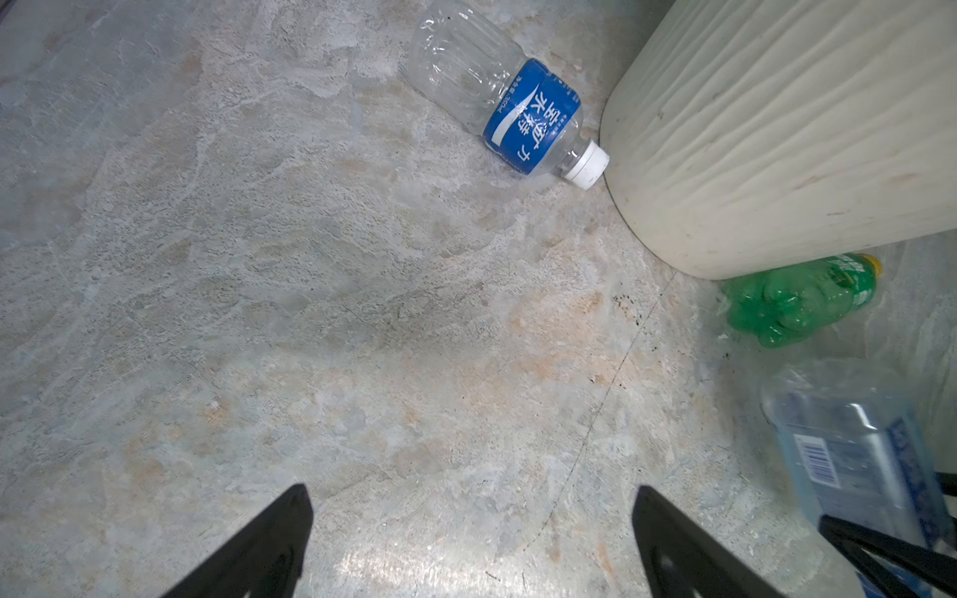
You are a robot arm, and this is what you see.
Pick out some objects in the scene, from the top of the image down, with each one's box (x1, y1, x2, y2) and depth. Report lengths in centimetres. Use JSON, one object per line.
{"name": "clear plastic bottle", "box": [406, 0, 609, 189], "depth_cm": 23.3}
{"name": "white trash bin", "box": [601, 0, 957, 279], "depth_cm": 19.7}
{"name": "green plastic bottle", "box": [723, 254, 882, 347], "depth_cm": 27.3}

